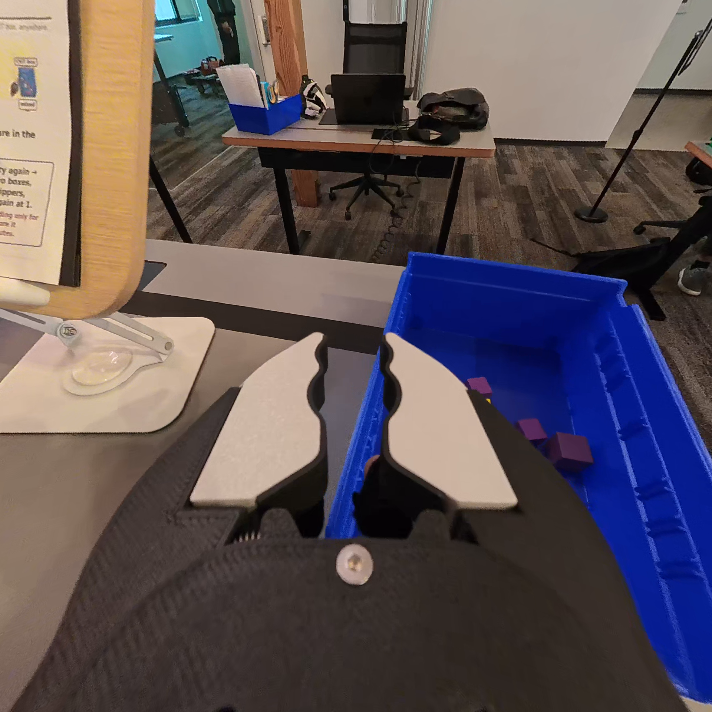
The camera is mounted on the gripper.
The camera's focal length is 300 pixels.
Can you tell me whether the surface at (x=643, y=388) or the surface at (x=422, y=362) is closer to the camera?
The surface at (x=422, y=362)

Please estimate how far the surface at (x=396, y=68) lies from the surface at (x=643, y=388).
Roughly 290.5 cm

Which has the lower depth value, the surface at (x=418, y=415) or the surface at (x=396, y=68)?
The surface at (x=418, y=415)

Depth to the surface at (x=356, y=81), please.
Roughly 126.7 cm

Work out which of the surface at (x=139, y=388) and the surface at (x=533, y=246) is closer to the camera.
The surface at (x=139, y=388)

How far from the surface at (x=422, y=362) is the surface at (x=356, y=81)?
Roughly 164.6 cm

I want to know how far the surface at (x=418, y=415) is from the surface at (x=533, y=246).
Roughly 269.1 cm

